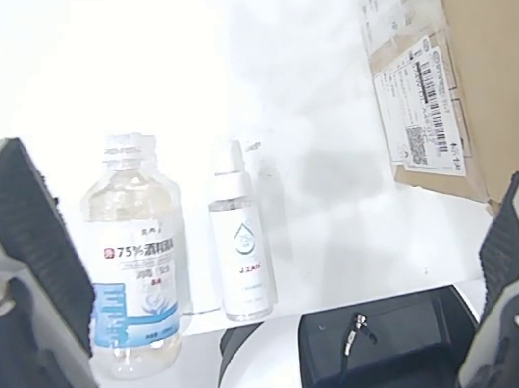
**Question:** What does the small spray bottle located at (246,284) measure across in m?
**Answer:** 0.038 meters

**Question:** please estimate depth for the larger bottle located at (129,209)
Measure in m.
**Answer:** 0.345 meters

**Question:** How long is it, the small spray bottle located at (246,284) in m?
**Answer:** 0.144 meters

**Question:** Say the depth of the small spray bottle located at (246,284). Measure in m.
**Answer:** 0.361 meters

**Question:** Could you tell me how far apart the small spray bottle located at (246,284) and the larger bottle located at (129,209) really are in m?
**Answer:** 0.106 meters

